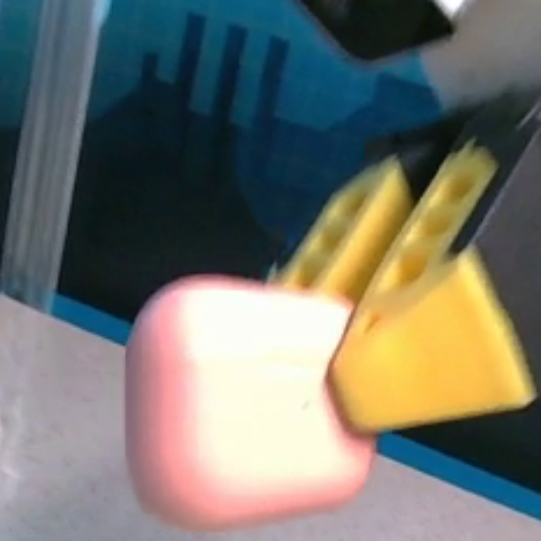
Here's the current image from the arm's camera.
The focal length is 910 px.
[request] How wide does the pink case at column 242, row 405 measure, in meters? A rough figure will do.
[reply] Somewhere near 0.04 m.
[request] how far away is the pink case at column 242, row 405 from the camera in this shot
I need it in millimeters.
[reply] The pink case at column 242, row 405 sits about 158 mm away.
